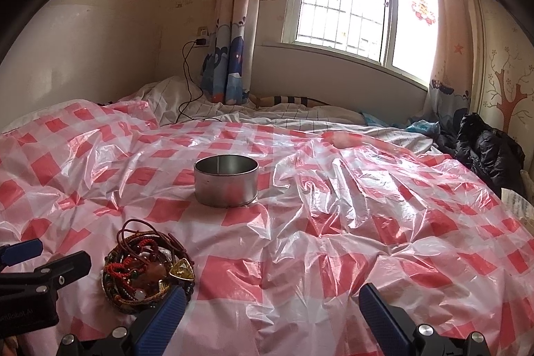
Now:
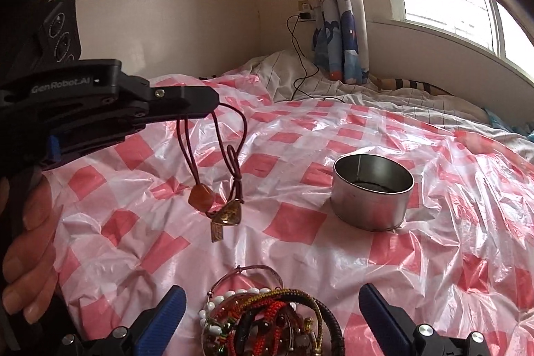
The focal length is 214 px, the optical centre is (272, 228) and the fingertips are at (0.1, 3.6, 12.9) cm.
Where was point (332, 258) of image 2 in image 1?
[193, 225]
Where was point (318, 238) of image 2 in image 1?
[183, 216]
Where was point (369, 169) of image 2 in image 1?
[226, 167]
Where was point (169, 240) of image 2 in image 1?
[75, 233]
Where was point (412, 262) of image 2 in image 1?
[259, 220]
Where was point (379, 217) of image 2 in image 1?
[231, 195]
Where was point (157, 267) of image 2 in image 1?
[68, 250]
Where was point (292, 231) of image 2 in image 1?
[165, 215]
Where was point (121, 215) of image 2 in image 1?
[36, 222]
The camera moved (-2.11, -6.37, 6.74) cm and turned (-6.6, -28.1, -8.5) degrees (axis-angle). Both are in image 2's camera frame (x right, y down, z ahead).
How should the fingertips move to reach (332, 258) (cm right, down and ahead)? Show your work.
In image 1: (193, 225)
Lens distortion: small
Without the rotation = (193, 225) rotated by (6.6, 28.1, 8.5) degrees = (304, 197)
Parallax in y = 197 - 258 = -61 px
Pixels from centre = 197 - 228 = -31 px
Depth = (focal length * move down - pixels from centre * move ahead) / parallax = (214 * (-6.37) - (-31) * 6.74) / (-61) = (-1363.18 - (-208.94)) / (-61) = -1154.24 / (-61) = 18.9 cm
Right of the camera ≈ 5.5 cm
Down from the camera ≈ 2.7 cm
Offset = (right, down, depth) - fingertips = (5.5, 2.7, 18.9) - (0.1, 3.6, 12.9) = (5.4, -0.9, 6.0) cm
Would the fingertips close on that exact spot? no
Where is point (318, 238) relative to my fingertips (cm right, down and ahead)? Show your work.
In image 1: (183, 216)
Lens distortion: small
Without the rotation = (183, 216) rotated by (6.6, 28.1, 8.5) degrees = (296, 188)
Parallax in y = 188 - 238 = -50 px
Pixels from centre = 188 - 228 = -40 px
Depth = (focal length * move down - pixels from centre * move ahead) / parallax = (214 * (-6.37) - (-40) * 6.74) / (-50) = (-1363.18 - (-269.6)) / (-50) = -1093.58 / (-50) = 21.9 cm
Right of the camera = (x - centre x) * depth / focal length = (318 - 272) * 21.9 / 214 = 4.7 cm
Down from the camera = (y - centre y) * depth / focal length = (238 - 228) * 21.9 / 214 = 1.0 cm
Offset = (right, down, depth) - fingertips = (4.7, 1.0, 21.9) - (0.1, 3.6, 12.9) = (4.6, -2.6, 9.0) cm
Would the fingertips close on that exact spot? no
